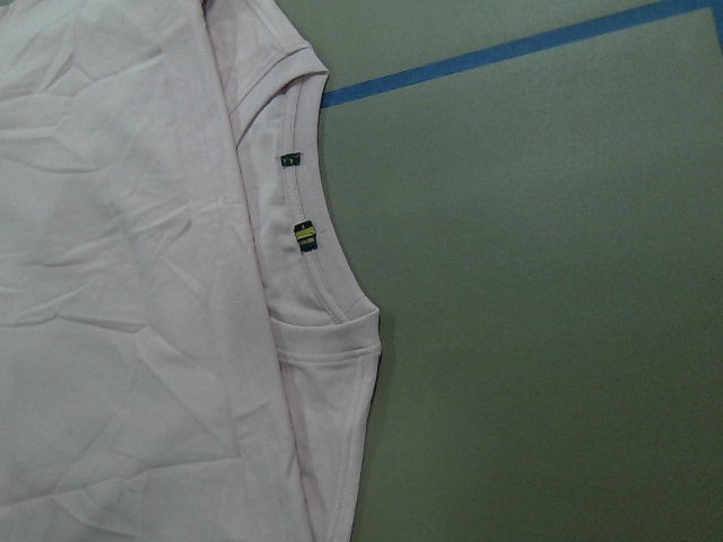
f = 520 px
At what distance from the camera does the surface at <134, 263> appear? 34.4 centimetres
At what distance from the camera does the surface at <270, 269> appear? 31.7 centimetres
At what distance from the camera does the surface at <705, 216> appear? 25.3 centimetres
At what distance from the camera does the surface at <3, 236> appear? 37.9 centimetres
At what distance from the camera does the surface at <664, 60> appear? 26.9 centimetres
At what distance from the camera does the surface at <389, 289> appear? 29.4 centimetres
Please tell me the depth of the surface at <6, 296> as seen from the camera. 37.1 centimetres
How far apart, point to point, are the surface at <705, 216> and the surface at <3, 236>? 44.6 centimetres
